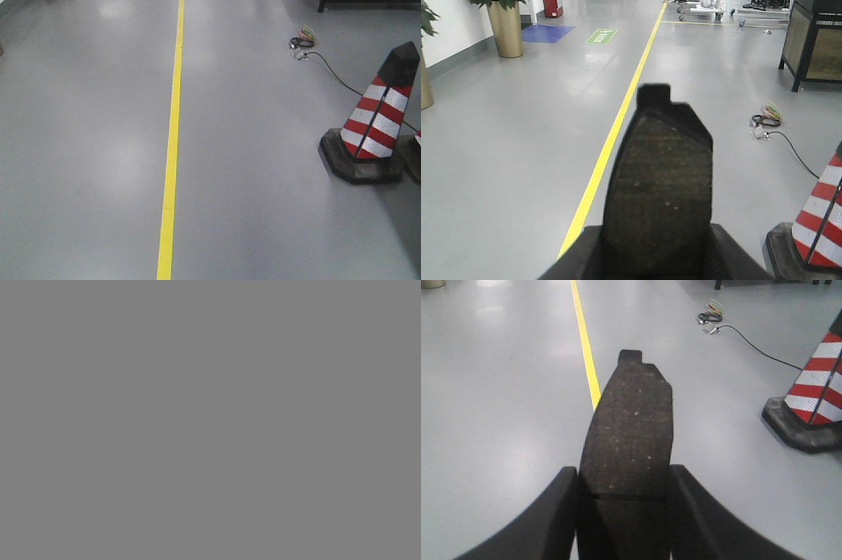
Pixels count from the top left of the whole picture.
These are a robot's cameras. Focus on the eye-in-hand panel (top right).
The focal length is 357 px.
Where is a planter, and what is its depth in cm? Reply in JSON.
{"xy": [508, 24], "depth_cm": 345.0}
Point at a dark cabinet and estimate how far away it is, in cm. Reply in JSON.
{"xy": [837, 37], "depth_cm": 278.5}
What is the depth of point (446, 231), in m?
1.539
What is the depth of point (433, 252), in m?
1.437
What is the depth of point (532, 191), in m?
1.784
